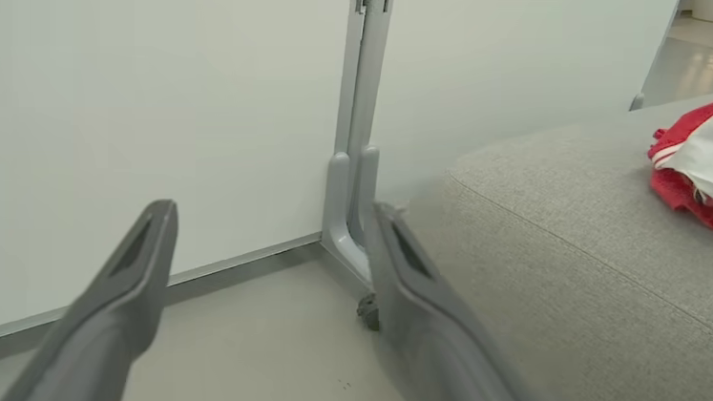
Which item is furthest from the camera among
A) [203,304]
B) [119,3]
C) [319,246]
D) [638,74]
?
[638,74]

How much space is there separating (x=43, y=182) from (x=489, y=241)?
0.522m

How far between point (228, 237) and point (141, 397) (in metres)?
0.271

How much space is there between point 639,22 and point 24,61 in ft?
4.280

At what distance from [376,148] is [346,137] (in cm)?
7.0

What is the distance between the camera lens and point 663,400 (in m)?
0.407

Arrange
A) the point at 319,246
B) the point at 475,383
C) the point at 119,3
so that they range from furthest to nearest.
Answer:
the point at 319,246 > the point at 119,3 > the point at 475,383

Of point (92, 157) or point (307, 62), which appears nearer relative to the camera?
point (92, 157)

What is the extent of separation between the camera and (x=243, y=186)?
71.5 centimetres

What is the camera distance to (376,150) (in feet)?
2.811

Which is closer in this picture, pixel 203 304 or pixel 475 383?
pixel 475 383

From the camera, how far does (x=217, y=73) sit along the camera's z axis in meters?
0.601

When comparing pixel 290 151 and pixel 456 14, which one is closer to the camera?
pixel 290 151

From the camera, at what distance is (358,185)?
86.5cm

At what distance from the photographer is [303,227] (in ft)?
2.758

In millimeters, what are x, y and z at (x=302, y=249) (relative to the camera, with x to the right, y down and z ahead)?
(-108, 99, 935)

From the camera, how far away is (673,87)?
2.670 meters

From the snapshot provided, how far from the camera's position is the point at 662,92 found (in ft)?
8.396

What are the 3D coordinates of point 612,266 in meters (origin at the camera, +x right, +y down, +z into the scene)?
(0.219, 0.058, 0.454)

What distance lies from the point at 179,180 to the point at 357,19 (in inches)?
14.21

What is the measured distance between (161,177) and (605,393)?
54.5cm

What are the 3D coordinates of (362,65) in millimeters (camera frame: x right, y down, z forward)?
(9, -218, 764)

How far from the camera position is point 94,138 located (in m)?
0.531
